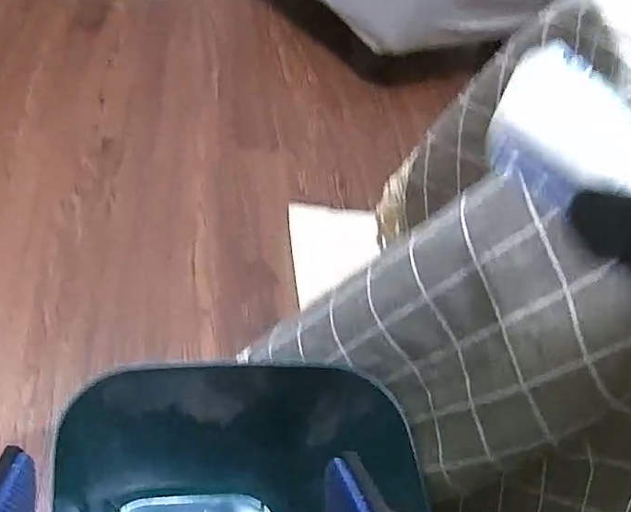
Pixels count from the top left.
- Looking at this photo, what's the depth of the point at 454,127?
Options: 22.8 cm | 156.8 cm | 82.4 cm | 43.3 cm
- 43.3 cm
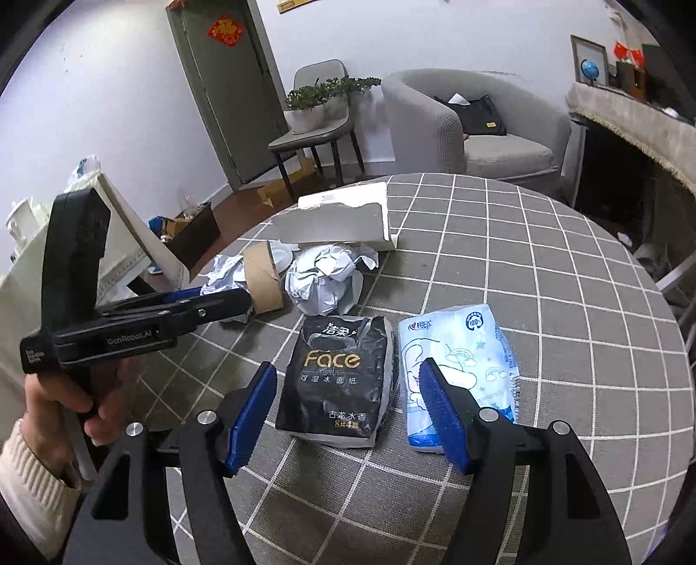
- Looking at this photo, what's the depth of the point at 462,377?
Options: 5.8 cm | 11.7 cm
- 11.7 cm
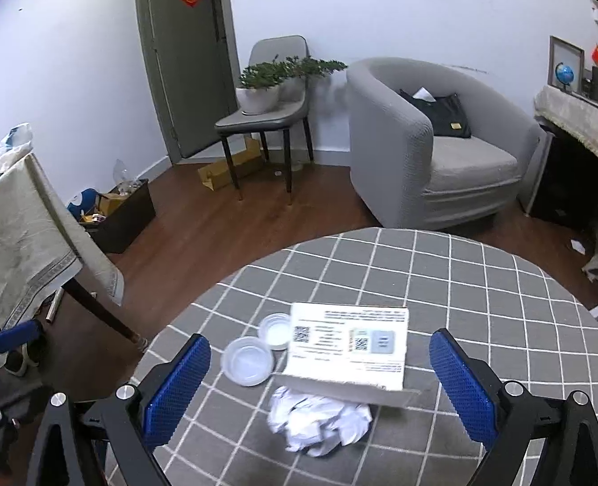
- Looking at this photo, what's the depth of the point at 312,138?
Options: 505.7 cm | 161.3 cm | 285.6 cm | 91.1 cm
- 161.3 cm
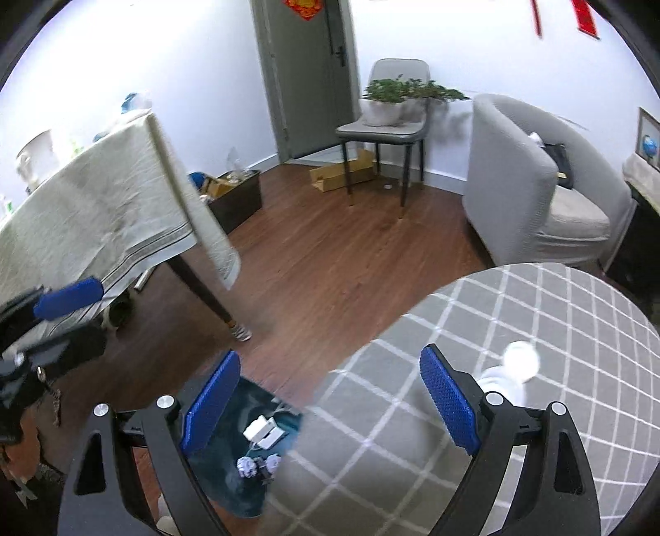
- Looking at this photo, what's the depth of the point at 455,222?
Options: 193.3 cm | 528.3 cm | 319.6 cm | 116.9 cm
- 116.9 cm
